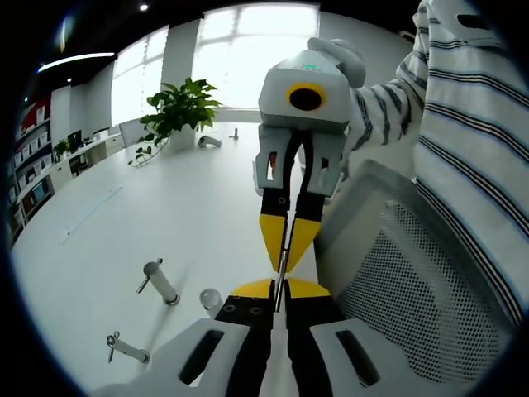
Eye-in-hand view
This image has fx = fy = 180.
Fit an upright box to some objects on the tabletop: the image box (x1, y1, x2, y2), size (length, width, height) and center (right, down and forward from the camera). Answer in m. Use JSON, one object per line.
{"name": "silver metal cylinder", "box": [144, 262, 179, 304], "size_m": [0.022, 0.016, 0.065], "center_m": [-0.120, 0.101, 0.162]}

